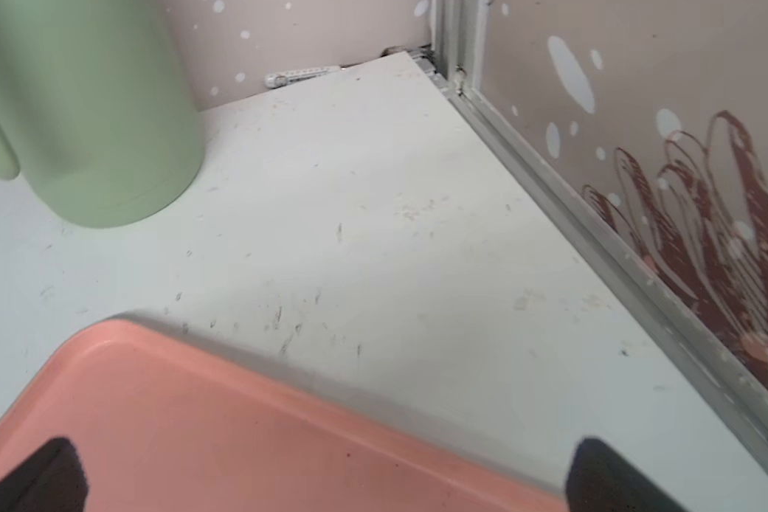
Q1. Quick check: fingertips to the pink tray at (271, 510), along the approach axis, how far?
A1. Along where the gripper points, the separation between its tips and the pink tray at (271, 510) is 8.5 centimetres.

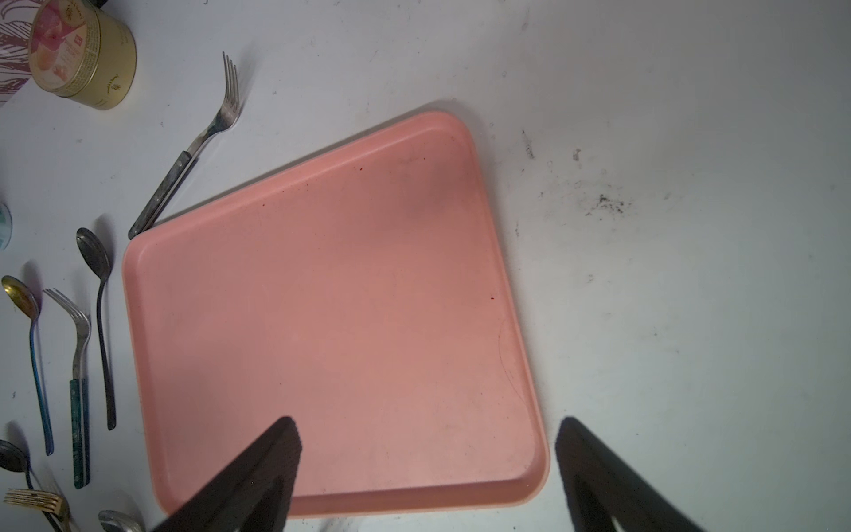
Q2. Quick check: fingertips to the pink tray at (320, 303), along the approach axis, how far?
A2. Along where the gripper points, the separation between its tips and the pink tray at (320, 303) is 15.4 centimetres.

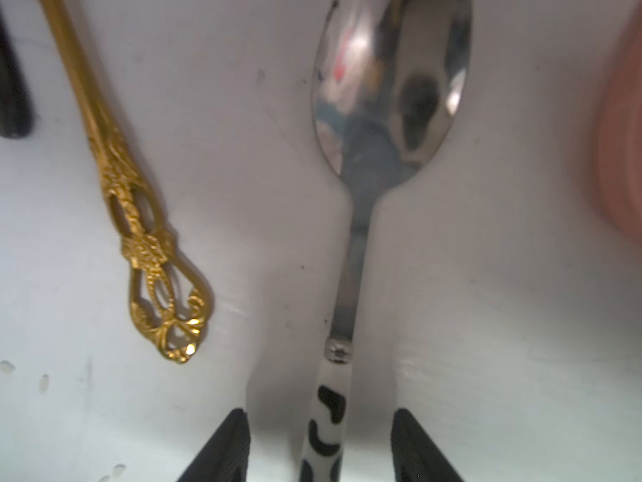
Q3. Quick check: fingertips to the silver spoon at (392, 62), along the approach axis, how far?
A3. Along where the gripper points, the separation between its tips and the silver spoon at (392, 62) is 2.6 centimetres.

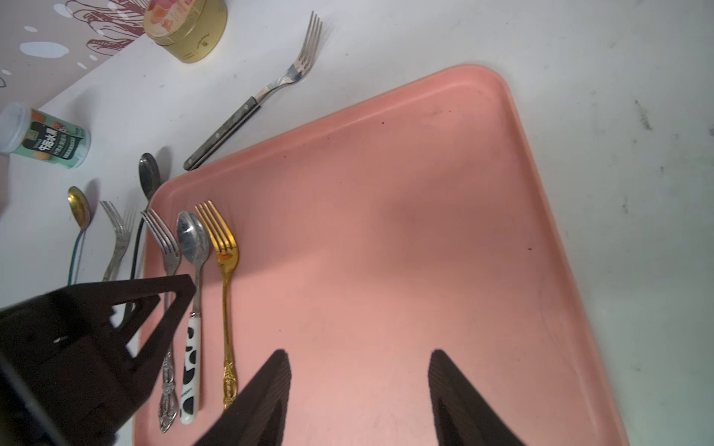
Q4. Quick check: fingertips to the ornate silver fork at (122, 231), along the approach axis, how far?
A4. Along where the gripper points, the separation between its tips and the ornate silver fork at (122, 231) is 21.5 centimetres.

